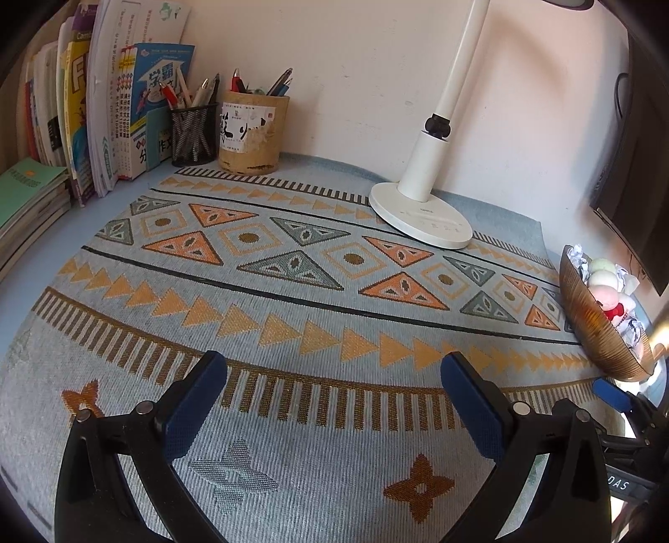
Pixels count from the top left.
Which is closer: the spot at (360, 298), the spot at (418, 97)? Return JSON. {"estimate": "spot at (360, 298)"}
how much further back is the spot at (455, 122) compared to the spot at (323, 428)
Give it in cm. Return JSON. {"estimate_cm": 20.8}
Can you measure the spot at (274, 485) to the spot at (418, 97) (cm)? Return JSON. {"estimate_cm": 47.2}
Calculate the distance from the spot at (455, 122) to the spot at (186, 222). Give it in cm. Return JSON. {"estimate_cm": 41.9}
What's the distance to the spot at (450, 89) from the camera position (cm)? Return JSON. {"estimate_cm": 24.3}
Range to the spot at (274, 485) (cm)? Return JSON. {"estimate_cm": 9.3}
